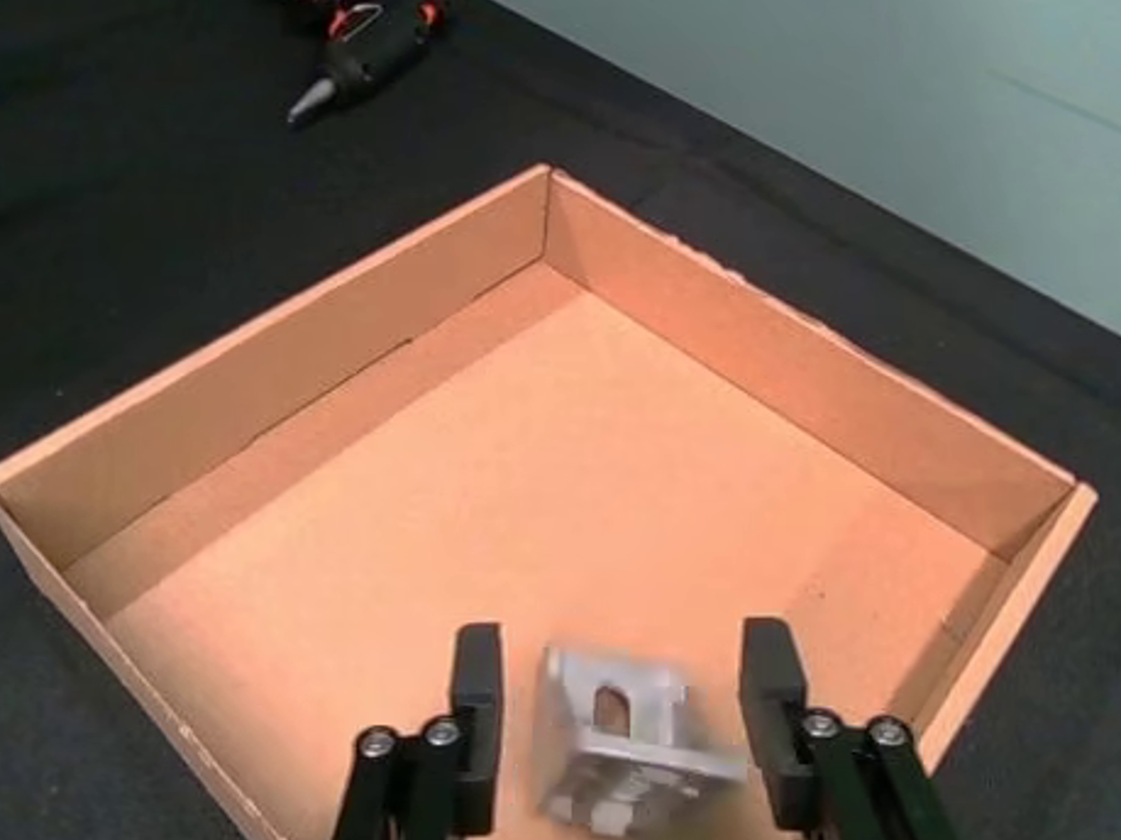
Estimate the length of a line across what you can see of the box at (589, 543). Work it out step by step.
Real span ≈ 20.9 cm
Edge pixels: (194, 767), (894, 372)
Span in pixels = √((894 − 194)² + (767 − 372)²) = 804 px
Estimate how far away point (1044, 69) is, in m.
0.597
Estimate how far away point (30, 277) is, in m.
0.334
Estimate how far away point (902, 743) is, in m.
0.135
